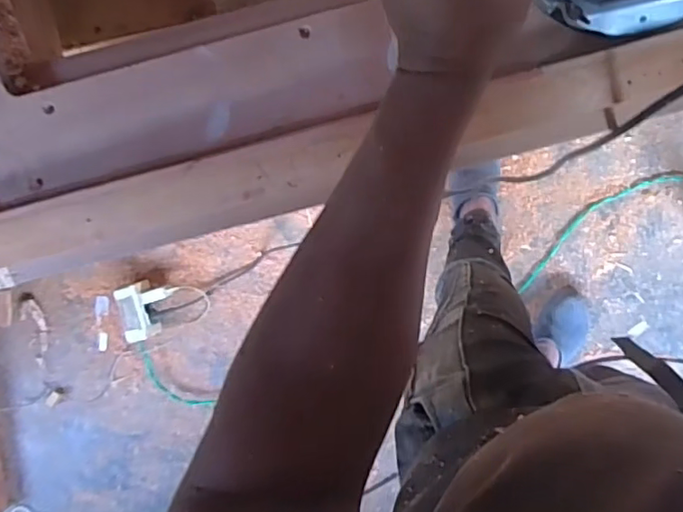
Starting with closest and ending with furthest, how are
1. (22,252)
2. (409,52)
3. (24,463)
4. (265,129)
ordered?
(409,52), (265,129), (22,252), (24,463)

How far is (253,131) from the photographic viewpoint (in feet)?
1.372

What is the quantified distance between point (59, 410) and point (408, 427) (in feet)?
4.160

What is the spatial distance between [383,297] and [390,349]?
31mm

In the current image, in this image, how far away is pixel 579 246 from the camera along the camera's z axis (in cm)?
121.3

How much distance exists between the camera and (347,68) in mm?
386

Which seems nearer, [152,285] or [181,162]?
[181,162]

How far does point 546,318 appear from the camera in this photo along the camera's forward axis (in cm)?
122.7

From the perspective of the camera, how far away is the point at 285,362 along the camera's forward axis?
0.940ft

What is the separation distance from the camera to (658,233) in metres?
1.170

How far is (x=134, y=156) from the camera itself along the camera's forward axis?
17.38 inches

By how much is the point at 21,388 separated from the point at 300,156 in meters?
1.443

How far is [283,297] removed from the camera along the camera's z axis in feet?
0.996

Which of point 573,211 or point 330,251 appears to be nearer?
point 330,251

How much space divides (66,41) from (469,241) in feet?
2.483

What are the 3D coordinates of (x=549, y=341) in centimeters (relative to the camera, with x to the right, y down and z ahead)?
(45.9, 18.6, 121.0)

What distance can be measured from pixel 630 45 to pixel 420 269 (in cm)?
21.0

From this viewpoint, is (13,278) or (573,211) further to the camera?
(573,211)

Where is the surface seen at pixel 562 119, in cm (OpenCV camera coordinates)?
(15.5, -9.5, 36.7)

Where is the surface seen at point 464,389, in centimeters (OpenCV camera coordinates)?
(11.9, 12.4, 54.1)

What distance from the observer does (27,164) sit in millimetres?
447

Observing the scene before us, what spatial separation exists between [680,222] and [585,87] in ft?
3.255

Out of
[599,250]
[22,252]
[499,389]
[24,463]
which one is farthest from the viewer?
[24,463]
